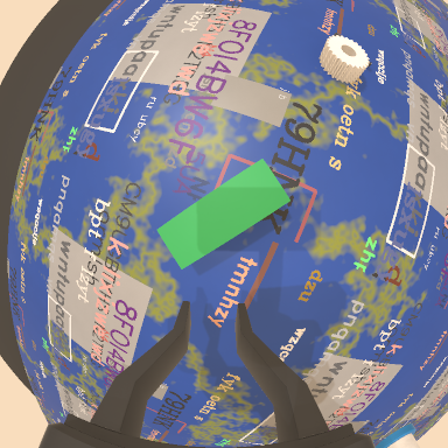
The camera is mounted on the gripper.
Operator: How far apart are the jaw tips and the block?
(A) 4.8 in
(B) 1.2 in
(C) 2.4 in
Robot: C
Operator: Sideways and up-down adjustment to point the claw at the gear?
(A) right 3.7 in, down 6.6 in
(B) left 3.7 in, down 6.6 in
(C) left 3.7 in, up 6.6 in
(D) right 3.7 in, up 6.6 in
Robot: D
Operator: Gripper aimed at the spot at 202,317, within 0.4 in?
(A) No
(B) Yes
Robot: A
Operator: Up or down in my own frame, to aim at the spot at 81,254?
(A) up
(B) down
Robot: A
Operator: I'd like to know the vertical offset, gripper frame, from my fingers' line to the spot at 177,163.
(A) down 3.3 in
(B) up 3.3 in
Robot: B
